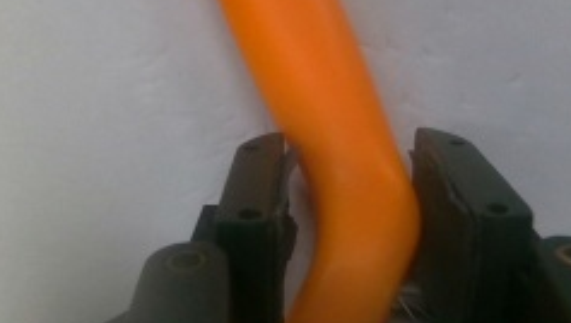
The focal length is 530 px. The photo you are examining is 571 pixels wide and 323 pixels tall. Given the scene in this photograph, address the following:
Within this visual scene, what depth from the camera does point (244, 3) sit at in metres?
0.096

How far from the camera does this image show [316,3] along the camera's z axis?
0.308 feet

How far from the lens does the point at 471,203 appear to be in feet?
0.235

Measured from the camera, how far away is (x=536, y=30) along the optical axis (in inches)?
4.69

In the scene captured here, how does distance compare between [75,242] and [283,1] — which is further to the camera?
[75,242]

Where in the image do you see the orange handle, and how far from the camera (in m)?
(299, 37), 0.092 m

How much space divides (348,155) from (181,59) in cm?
5.6

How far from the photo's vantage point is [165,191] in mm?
116

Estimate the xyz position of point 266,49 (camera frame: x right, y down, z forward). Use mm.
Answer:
(-3, -20, 94)

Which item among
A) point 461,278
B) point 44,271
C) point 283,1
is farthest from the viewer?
point 44,271

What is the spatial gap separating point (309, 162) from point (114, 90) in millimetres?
58

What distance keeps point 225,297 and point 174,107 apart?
6.9 cm

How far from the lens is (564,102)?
114 mm

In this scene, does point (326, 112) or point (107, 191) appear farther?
point (107, 191)

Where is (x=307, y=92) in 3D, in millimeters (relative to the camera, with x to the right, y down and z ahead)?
(4, -12, 90)

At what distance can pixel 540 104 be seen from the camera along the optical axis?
0.114 metres

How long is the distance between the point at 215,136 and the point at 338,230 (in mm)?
45

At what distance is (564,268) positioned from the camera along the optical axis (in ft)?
0.210
